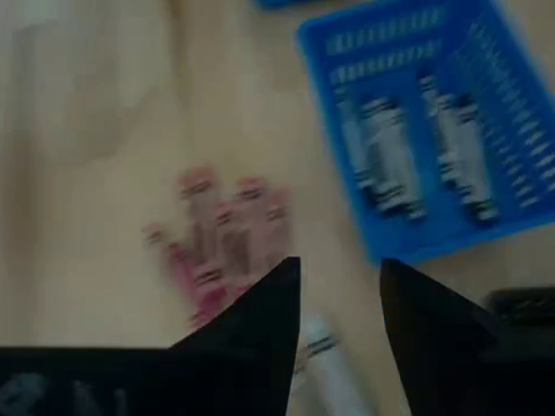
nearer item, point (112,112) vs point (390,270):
point (390,270)
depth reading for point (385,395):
199 millimeters
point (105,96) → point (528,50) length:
320 millimeters
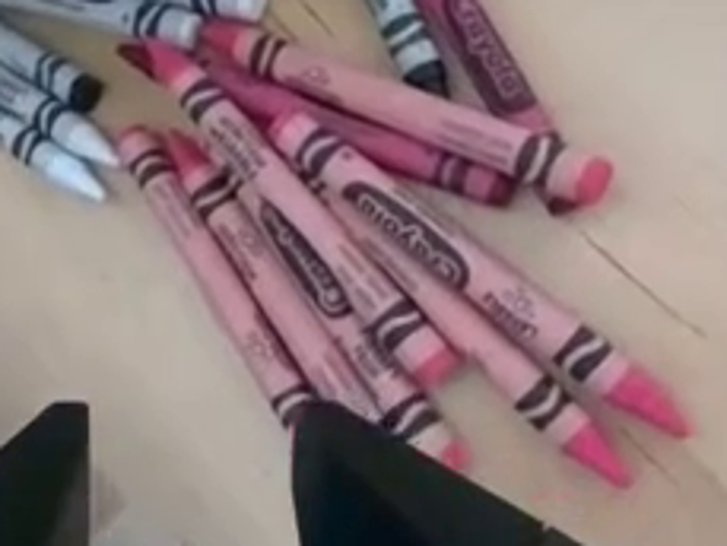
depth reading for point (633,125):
206 millimeters
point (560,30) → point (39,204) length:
119 millimeters
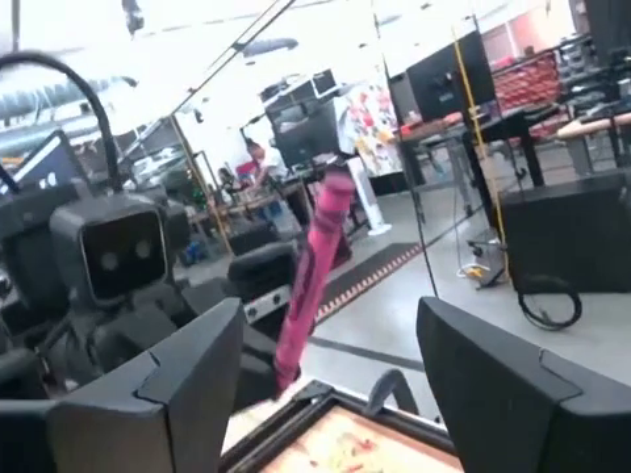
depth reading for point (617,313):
2099 millimeters
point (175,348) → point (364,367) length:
2602 millimeters
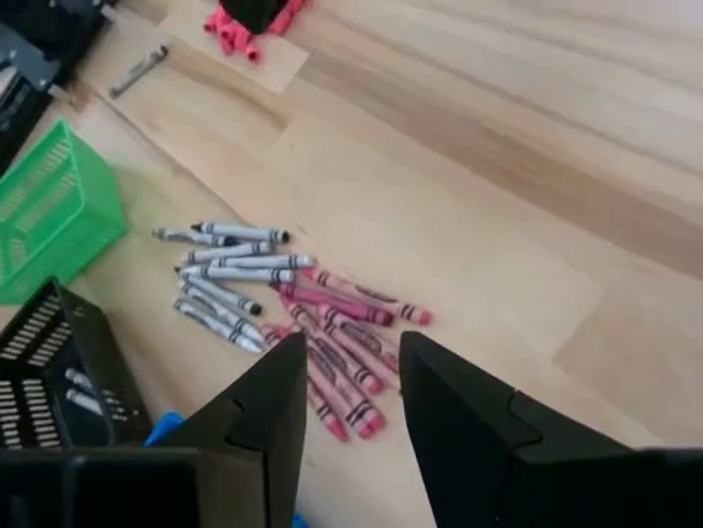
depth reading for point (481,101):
302 millimeters
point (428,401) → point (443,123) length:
252 millimeters
